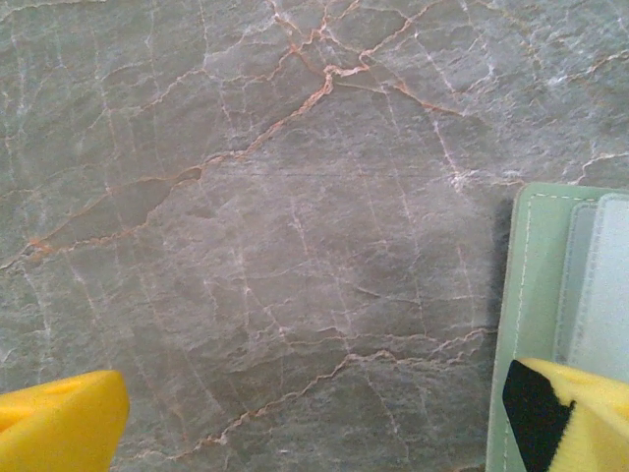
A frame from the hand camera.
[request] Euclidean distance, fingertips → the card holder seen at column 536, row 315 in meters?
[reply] 0.064 m
